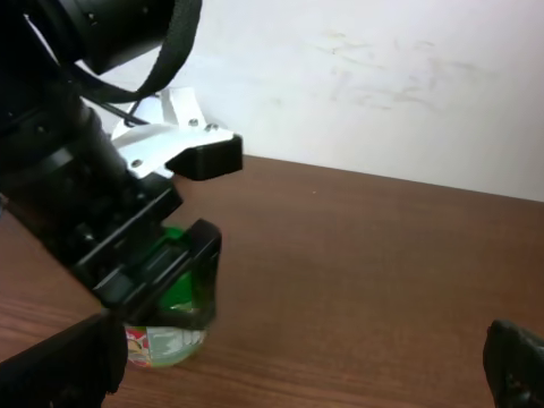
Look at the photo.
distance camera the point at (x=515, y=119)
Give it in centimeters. 53.7
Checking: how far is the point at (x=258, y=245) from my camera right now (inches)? 16.5
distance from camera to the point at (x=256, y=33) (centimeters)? 54.5
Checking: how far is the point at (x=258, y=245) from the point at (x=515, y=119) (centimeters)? 44.2
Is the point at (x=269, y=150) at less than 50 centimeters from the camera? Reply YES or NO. NO
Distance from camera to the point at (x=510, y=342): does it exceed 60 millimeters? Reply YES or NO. YES
